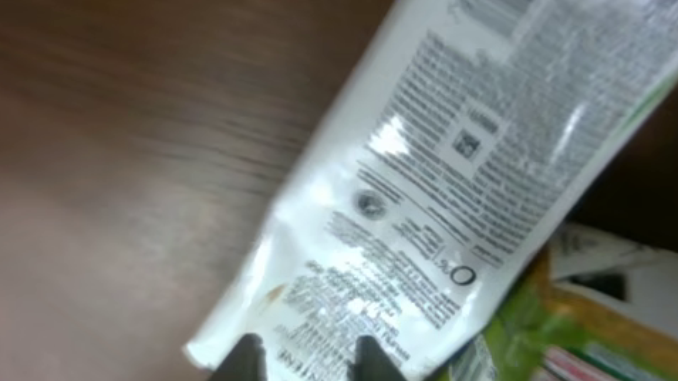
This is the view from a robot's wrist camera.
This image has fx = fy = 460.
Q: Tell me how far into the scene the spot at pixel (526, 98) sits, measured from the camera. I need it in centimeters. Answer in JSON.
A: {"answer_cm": 8.8}
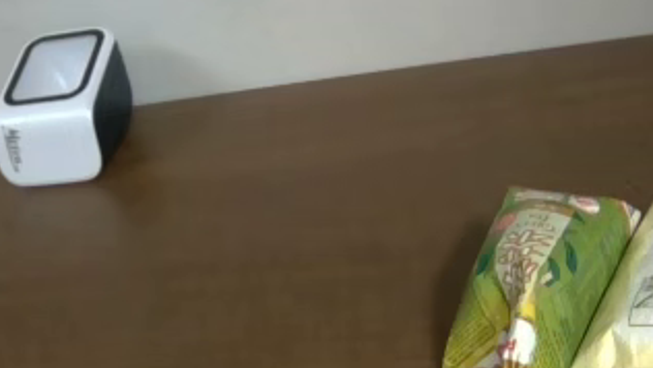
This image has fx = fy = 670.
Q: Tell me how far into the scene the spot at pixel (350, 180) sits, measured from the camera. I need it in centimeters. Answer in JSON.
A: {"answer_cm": 46.9}
